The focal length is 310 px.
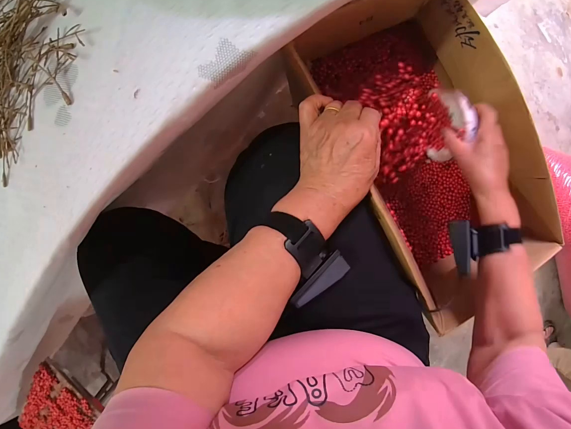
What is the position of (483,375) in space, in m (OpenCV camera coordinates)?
(0.196, 0.160, 0.226)

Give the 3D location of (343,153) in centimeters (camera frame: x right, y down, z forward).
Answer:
(5.5, -5.9, 28.6)

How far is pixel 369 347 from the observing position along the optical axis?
267 millimetres

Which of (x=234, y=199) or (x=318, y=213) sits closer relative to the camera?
(x=318, y=213)

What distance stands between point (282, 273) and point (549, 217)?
403mm

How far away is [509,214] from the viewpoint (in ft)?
0.966

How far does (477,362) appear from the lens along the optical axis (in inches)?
10.64

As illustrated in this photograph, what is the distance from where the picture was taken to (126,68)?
0.189 meters

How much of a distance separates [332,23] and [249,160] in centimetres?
20.5

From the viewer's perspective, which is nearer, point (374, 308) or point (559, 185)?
point (374, 308)

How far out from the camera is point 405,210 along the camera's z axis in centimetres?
56.8

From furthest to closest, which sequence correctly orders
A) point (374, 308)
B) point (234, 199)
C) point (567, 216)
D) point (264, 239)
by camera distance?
point (567, 216) > point (234, 199) > point (374, 308) > point (264, 239)

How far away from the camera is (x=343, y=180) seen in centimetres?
28.8

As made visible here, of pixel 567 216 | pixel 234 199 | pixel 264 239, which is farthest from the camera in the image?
pixel 567 216

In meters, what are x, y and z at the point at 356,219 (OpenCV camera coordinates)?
(0.080, 0.006, 0.339)

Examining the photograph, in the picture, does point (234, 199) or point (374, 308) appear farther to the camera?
point (234, 199)

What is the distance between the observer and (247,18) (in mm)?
180

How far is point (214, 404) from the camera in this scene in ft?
0.602

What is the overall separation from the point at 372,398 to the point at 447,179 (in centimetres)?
50.2

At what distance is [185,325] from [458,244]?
0.321 m

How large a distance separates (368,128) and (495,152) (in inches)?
7.60

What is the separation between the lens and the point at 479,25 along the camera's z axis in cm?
28.7

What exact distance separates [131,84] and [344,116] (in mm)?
198
